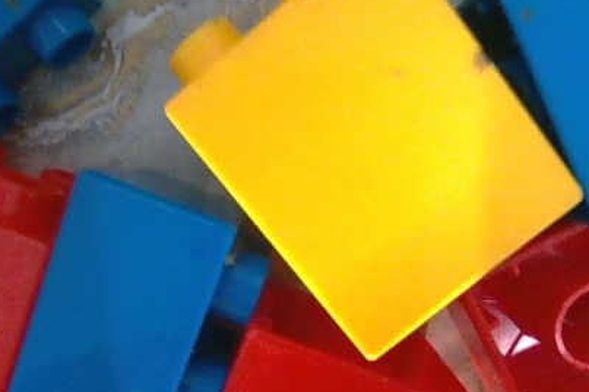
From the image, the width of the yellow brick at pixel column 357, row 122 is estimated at 31 millimeters.
